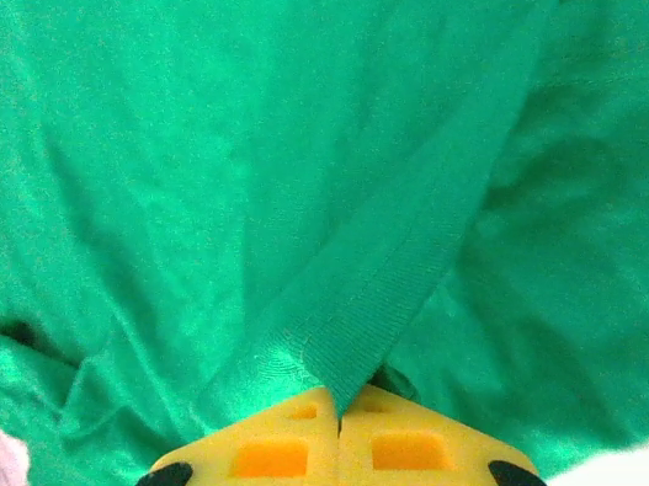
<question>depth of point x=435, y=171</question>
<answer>That's 14.1 centimetres.</answer>
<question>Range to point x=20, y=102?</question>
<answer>Close to 31.4 centimetres.</answer>
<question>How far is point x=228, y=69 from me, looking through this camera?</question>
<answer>19.2 centimetres.</answer>
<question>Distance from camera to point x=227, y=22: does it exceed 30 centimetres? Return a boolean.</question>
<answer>False</answer>
